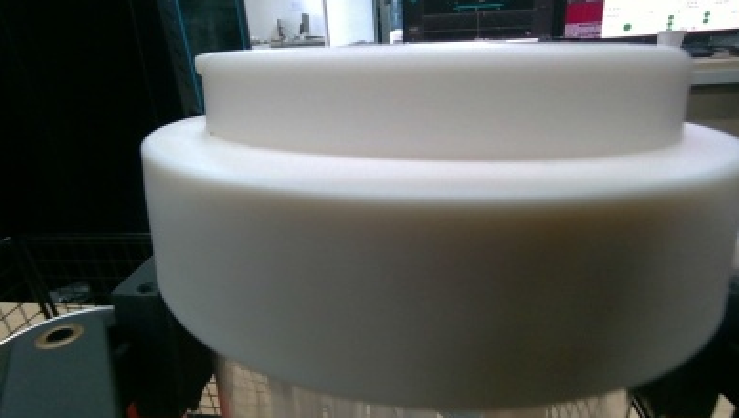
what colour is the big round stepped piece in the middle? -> It's white.
Distance, the lid located at x=443, y=214 to the spot at x=25, y=149, in cm? Round it. Write numbers in words. -> one hundred fifty-three centimetres
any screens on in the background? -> Yes, there are lit screens at the top of the view.
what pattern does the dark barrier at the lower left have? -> a wire mesh grid
How far does the camera sit from the lid located at x=443, y=214, in cm? Round it. Write numbers in words. -> five centimetres
